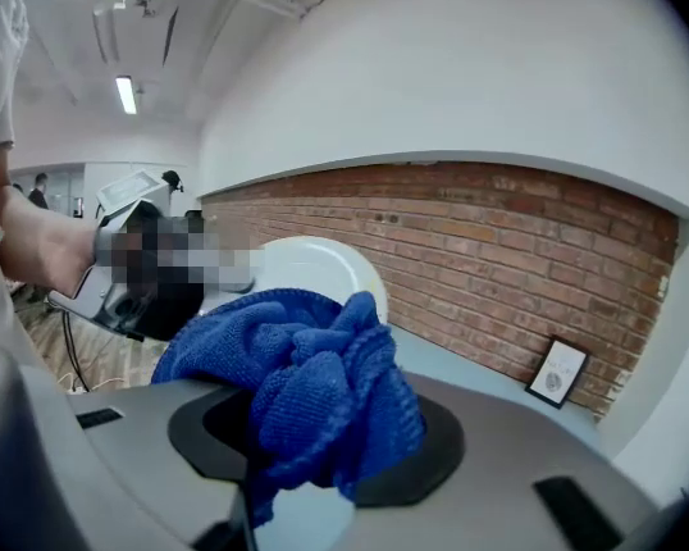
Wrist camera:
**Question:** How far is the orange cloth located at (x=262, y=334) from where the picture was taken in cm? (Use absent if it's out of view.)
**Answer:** absent

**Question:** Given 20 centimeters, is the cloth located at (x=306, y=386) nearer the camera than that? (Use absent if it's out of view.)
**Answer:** yes

